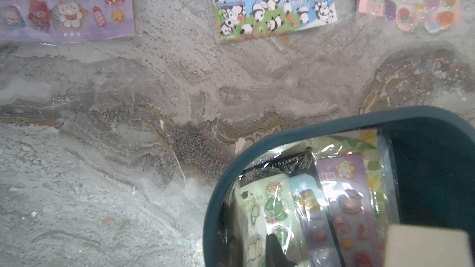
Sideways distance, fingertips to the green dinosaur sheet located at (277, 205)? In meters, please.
0.017 m to the right
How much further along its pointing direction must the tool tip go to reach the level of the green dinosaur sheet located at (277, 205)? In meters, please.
roughly 0.039 m
